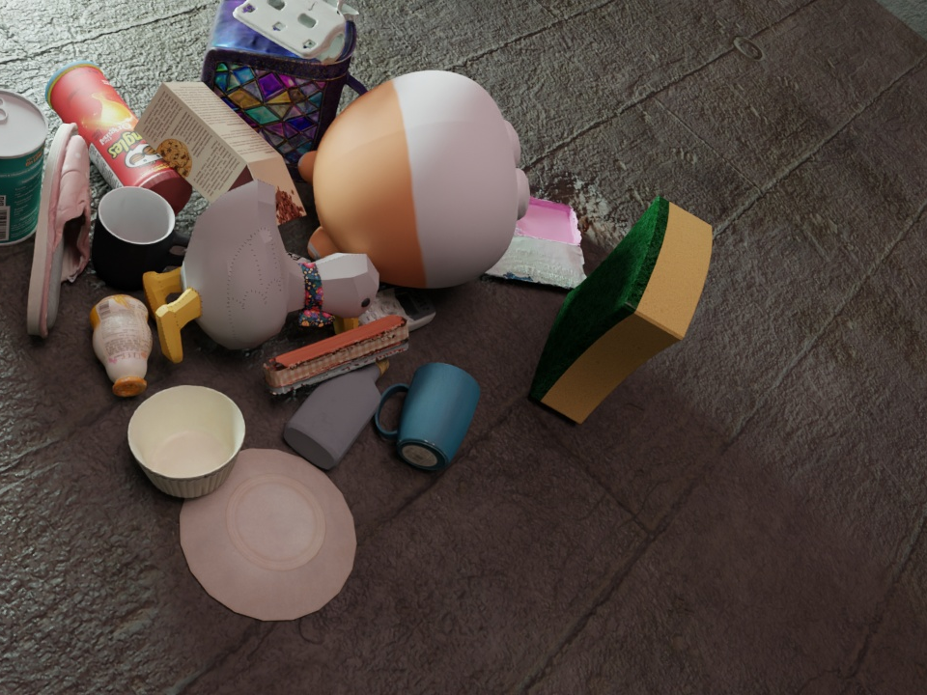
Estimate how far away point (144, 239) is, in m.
0.97
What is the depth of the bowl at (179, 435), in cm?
90.0
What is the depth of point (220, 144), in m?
1.03
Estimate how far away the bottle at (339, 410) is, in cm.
101.6
